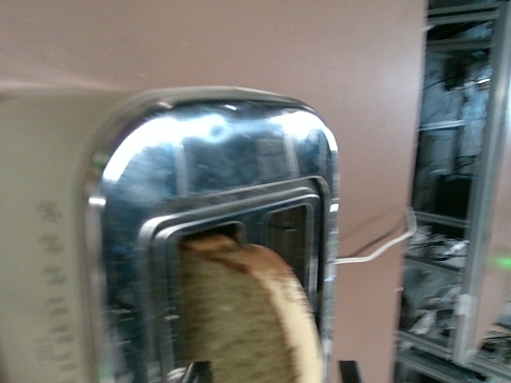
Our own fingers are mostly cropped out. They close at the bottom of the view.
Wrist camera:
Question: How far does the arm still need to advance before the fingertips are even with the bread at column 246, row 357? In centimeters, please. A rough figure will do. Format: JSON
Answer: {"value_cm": 1}

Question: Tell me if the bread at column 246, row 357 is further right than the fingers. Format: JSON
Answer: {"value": false}

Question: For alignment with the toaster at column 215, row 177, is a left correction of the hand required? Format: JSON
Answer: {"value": true}

